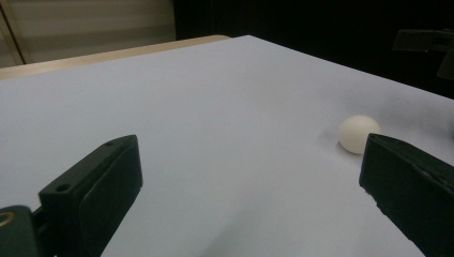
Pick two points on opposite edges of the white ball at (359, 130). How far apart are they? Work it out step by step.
Physical span ≈ 3.8 cm
Edge pixels: (345, 147), (370, 117)
Span in the image = √((370 − 345)² + (147 − 117)²) = 39 px
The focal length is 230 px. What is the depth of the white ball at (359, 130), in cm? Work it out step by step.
Depth = focal length × physical span / span in the image = 230 × 3.8 / 39 = 22.4 cm
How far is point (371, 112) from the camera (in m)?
0.33
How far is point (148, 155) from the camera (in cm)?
21.5
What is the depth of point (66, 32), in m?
1.25
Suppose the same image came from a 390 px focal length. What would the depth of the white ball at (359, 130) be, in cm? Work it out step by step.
Depth = focal length × physical span / span in the image = 390 × 3.8 / 39 = 38.0 cm
